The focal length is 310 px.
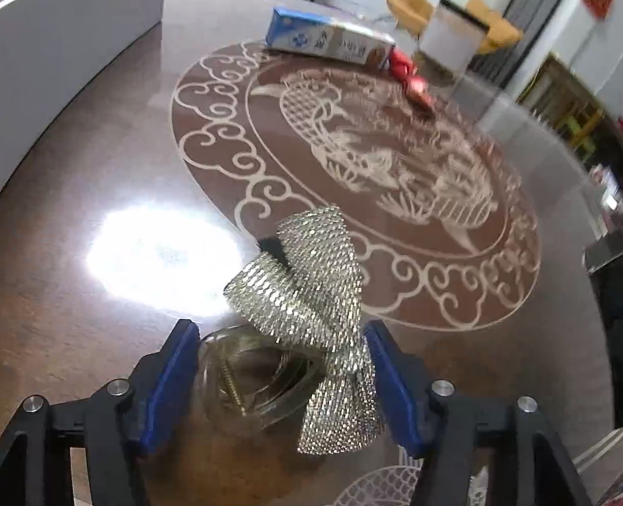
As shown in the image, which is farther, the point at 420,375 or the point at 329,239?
the point at 329,239

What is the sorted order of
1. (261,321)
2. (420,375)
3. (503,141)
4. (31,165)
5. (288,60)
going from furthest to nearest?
1. (503,141)
2. (288,60)
3. (31,165)
4. (261,321)
5. (420,375)

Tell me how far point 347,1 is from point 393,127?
2.68m

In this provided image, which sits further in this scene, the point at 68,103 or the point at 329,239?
the point at 68,103

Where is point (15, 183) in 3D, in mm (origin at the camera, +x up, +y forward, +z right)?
(41, 120, -173)

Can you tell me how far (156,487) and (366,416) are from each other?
8.8 centimetres

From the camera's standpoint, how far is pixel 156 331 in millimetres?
118

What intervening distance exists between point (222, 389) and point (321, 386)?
0.04 m

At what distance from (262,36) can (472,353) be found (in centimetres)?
35.2

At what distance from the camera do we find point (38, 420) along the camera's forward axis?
48mm

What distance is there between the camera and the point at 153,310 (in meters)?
0.12

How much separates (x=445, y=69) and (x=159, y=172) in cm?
42.0

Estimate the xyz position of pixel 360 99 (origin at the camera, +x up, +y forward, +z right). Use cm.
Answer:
(14.1, 26.2, 4.8)

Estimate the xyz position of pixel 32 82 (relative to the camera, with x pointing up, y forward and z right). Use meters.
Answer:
(0.103, 0.108, -0.163)

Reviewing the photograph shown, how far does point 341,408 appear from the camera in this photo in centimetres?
10.3

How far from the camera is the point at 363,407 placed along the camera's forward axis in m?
0.10

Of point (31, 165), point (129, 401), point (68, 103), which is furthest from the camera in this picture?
point (68, 103)

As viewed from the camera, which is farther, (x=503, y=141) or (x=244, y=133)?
(x=503, y=141)

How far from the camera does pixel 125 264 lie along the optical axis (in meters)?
0.13

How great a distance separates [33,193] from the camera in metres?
0.12

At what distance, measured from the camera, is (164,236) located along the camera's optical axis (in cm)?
14.0

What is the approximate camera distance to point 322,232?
0.12m

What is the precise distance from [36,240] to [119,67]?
0.568ft
